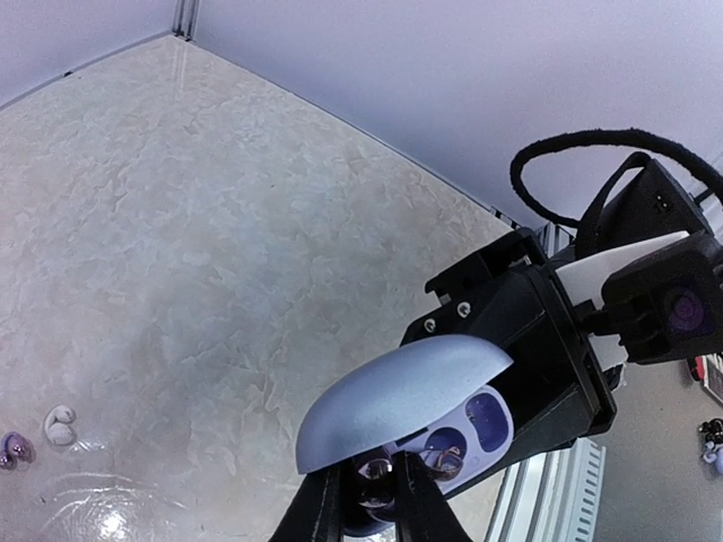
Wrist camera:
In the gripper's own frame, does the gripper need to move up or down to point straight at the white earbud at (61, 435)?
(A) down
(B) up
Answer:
A
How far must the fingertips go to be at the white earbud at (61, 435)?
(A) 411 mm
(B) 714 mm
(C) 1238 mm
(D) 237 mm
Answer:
D
